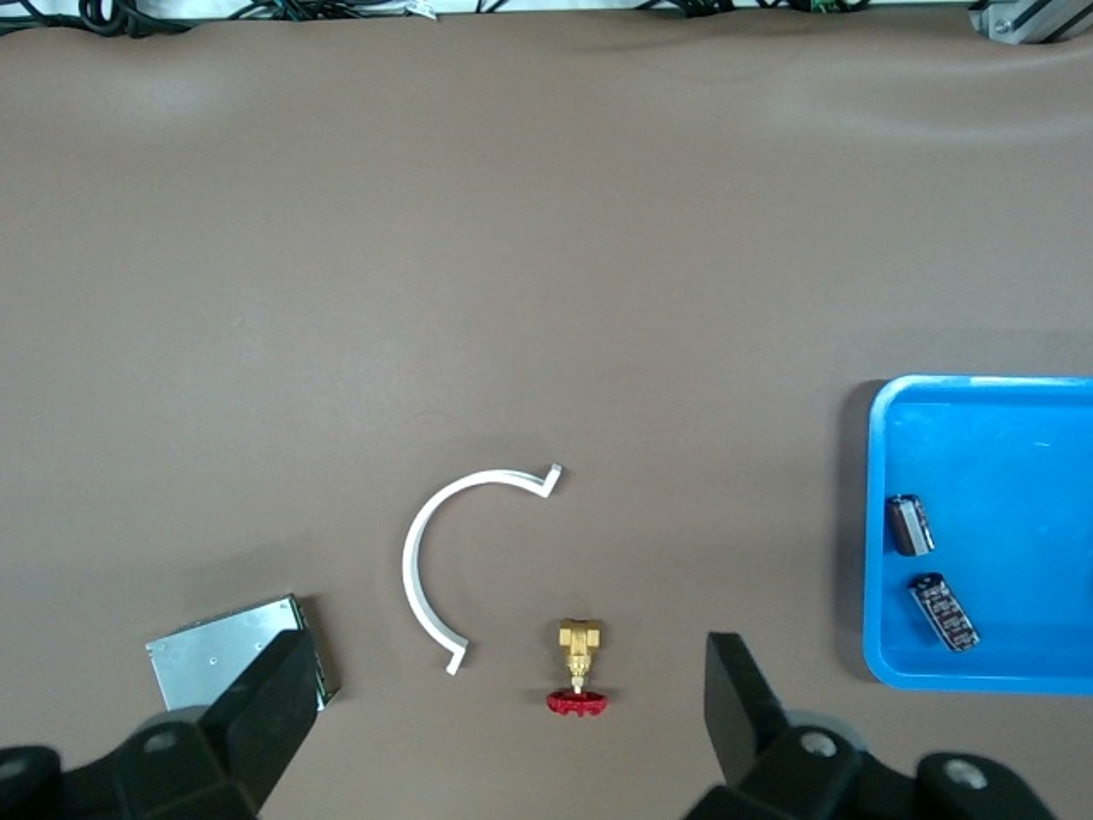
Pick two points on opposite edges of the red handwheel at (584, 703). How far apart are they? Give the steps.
True size ~ 5.0 cm
Edges: (547, 700), (606, 705)
Apparent size = sqrt((606 - 547)**2 + (705 - 700)**2) = 59 px
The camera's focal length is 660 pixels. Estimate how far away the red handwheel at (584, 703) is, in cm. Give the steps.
Depth = focal length * true size / apparent size = 660 * 5.0 / 59 = 55.9 cm
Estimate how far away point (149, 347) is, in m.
0.591
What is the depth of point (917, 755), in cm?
57.7
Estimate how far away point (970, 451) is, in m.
0.573
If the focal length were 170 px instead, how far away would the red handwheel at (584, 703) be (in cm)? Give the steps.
Depth = focal length * true size / apparent size = 170 * 5.0 / 59 = 14.4 cm
